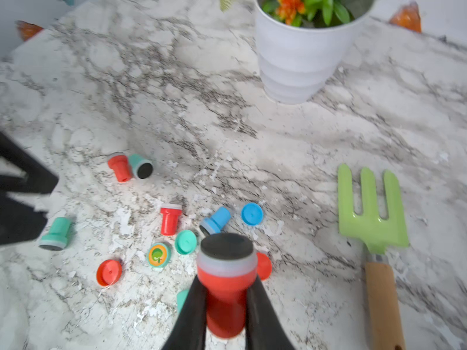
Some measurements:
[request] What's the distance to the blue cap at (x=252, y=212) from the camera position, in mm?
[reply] It's about 242 mm away.
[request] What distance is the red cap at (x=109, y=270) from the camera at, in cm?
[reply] The depth is 23.2 cm.
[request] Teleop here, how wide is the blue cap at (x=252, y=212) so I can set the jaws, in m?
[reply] 0.026 m wide.
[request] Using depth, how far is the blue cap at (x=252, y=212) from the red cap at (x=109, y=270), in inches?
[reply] Roughly 7.2 in.
